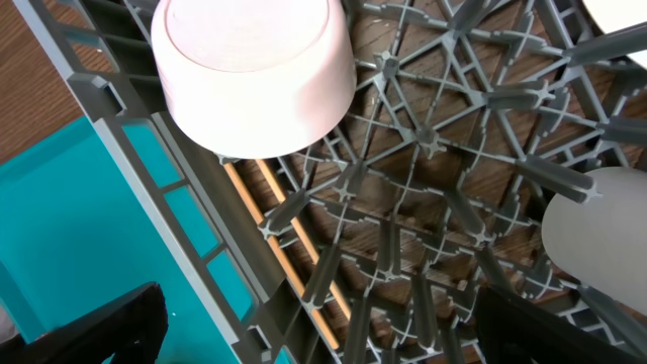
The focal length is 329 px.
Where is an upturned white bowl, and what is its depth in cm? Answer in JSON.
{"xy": [254, 71], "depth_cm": 14.6}
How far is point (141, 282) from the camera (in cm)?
34.0
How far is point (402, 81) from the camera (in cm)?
23.4
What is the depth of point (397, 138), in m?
0.25
